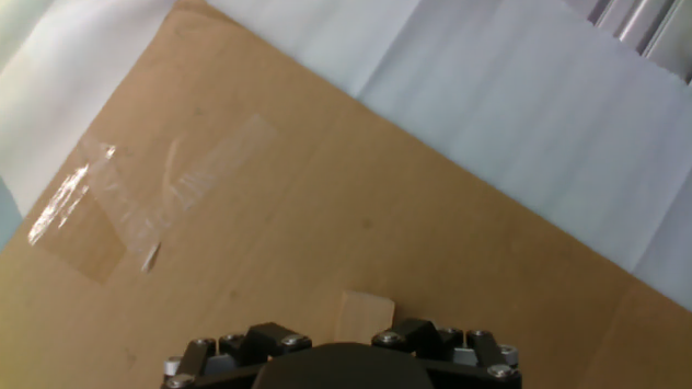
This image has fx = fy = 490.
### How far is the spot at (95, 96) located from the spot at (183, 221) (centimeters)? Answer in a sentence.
Measured in 3D, the distance from the spot at (95, 96) to the spot at (183, 221) is 9.9 cm.

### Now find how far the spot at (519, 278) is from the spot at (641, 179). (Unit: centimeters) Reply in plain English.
Straight-line distance, the spot at (641, 179) to the spot at (519, 278): 10.9 cm.

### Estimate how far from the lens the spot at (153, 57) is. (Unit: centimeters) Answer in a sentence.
Seen from the camera, the spot at (153, 57) lies at a depth of 32.4 cm.

